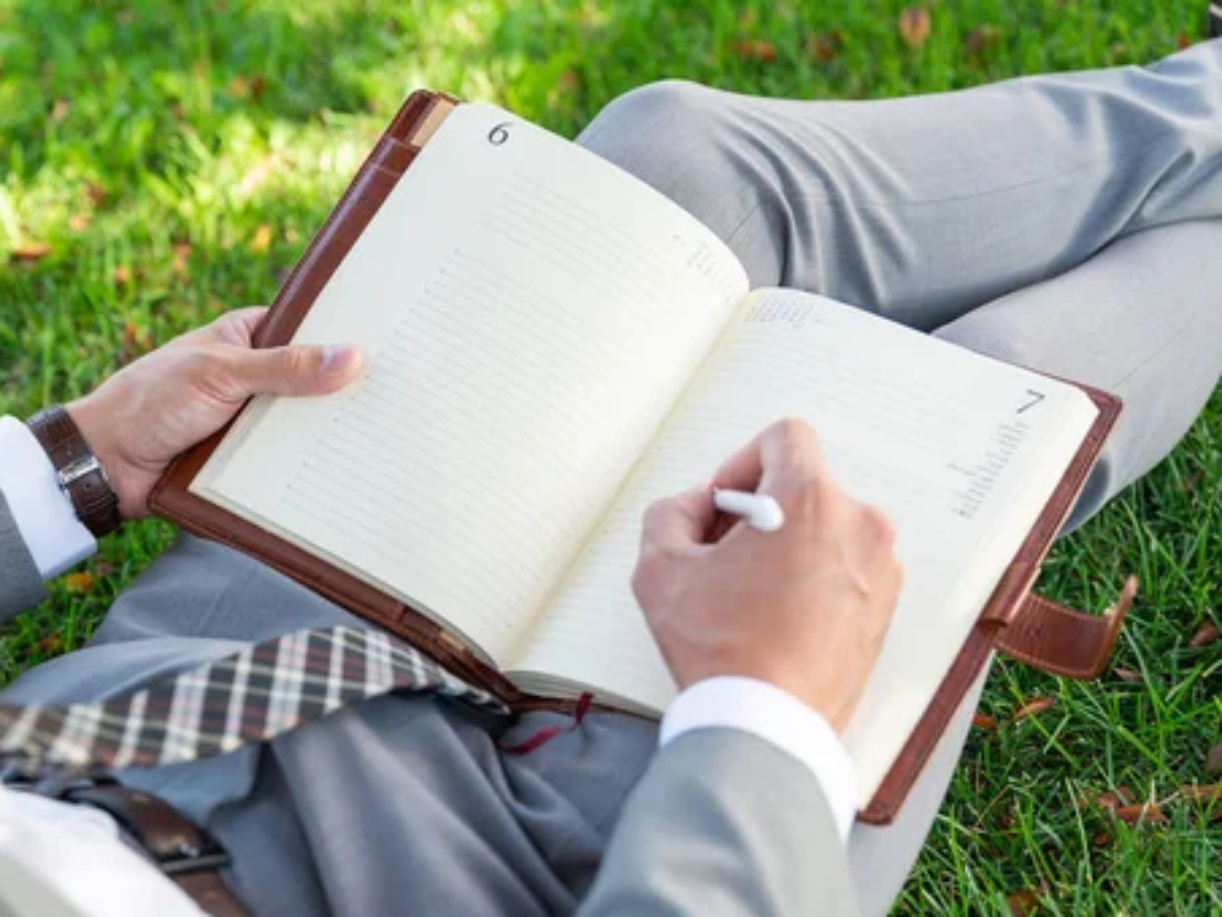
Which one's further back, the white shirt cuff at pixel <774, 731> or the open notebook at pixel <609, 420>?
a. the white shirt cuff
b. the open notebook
b
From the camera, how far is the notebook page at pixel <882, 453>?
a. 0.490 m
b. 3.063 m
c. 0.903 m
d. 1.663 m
c
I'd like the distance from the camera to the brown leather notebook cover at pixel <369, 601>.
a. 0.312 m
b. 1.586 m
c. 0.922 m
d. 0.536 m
c
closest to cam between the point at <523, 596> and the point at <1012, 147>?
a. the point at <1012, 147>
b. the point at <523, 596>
b
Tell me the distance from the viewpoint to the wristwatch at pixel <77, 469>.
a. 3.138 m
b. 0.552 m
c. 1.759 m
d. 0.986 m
d
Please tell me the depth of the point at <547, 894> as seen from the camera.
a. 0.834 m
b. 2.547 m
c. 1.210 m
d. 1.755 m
a
